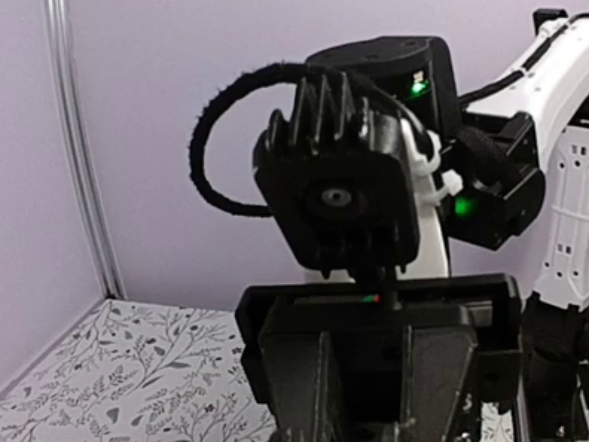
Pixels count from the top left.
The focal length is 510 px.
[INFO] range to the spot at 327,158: 107 millimetres
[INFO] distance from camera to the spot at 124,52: 793 millimetres
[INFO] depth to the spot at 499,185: 253 millimetres
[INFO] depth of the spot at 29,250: 778 millimetres
